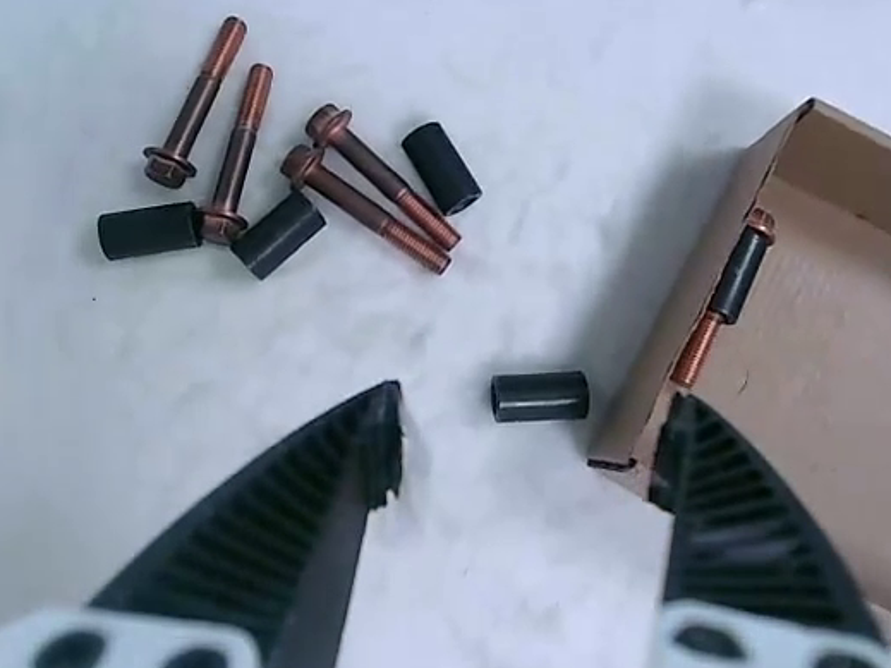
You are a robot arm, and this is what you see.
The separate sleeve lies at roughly 11 in from the camera.
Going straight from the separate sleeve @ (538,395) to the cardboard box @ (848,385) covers 5 in.
